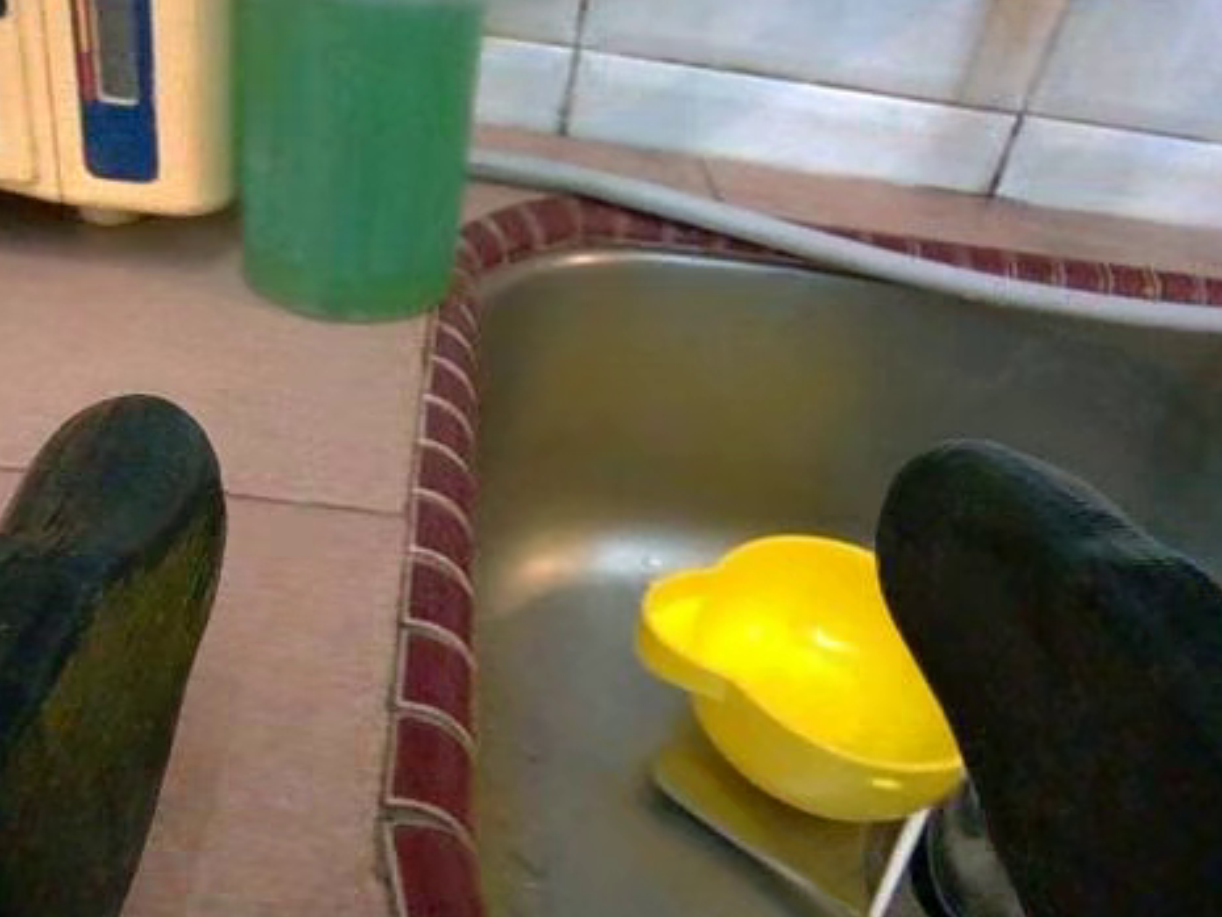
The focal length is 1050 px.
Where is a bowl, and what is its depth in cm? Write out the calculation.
Pixel: (781, 642)
Edge pixels: (733, 551), (851, 820)
Size in pixels = √((851 − 733)² + (820 − 551)²) = 294 px
Actual size ≈ 10.1 cm
Depth = focal length × actual size / size in pixels = 1050 × 10.1 / 294 = 36.1 cm
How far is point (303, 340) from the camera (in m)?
0.27
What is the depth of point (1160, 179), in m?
0.46
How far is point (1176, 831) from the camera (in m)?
0.07
